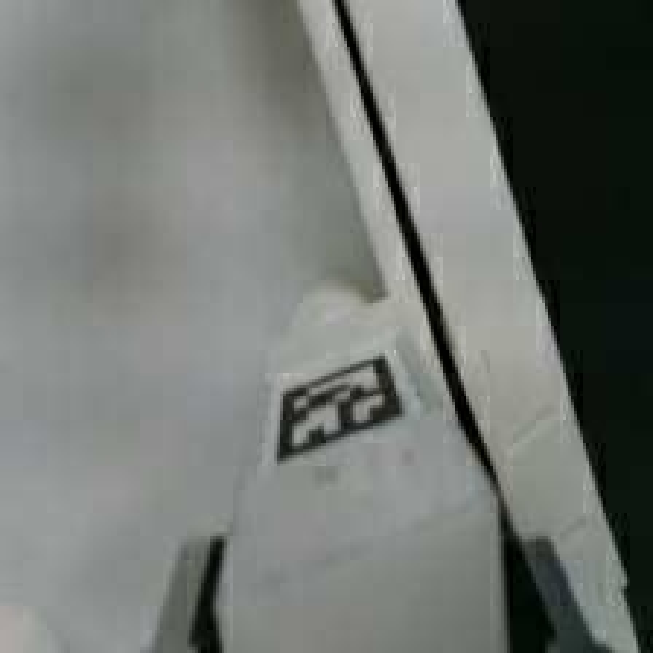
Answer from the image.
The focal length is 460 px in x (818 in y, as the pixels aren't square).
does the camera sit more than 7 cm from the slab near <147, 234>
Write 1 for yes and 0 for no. 1
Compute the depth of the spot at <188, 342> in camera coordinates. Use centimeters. 14.3 cm
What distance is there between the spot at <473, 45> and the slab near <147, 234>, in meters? 0.099 m
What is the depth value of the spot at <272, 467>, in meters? 0.071 m
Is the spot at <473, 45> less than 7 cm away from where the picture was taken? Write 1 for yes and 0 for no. 0
